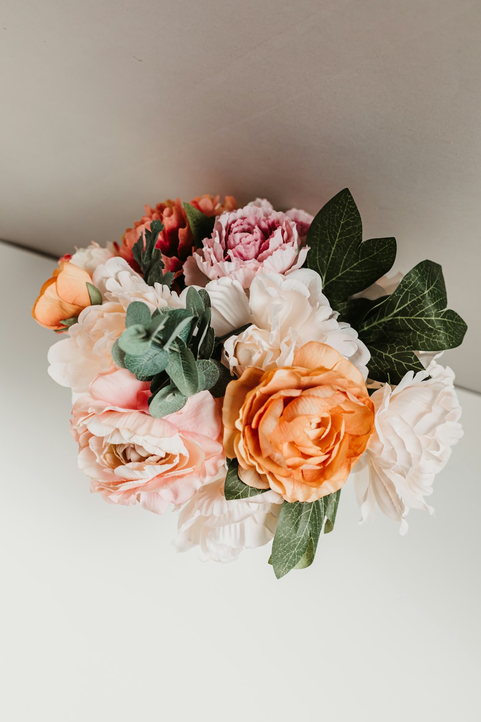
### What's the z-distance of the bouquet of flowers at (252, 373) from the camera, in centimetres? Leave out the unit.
37.1

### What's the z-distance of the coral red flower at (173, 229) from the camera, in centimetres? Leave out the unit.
47.9

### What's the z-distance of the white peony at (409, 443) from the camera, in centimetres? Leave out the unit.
38.8

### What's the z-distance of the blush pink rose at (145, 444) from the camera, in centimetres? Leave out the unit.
35.2

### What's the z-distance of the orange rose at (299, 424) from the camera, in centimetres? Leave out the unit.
34.0

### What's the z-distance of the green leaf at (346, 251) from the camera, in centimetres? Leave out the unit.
43.2

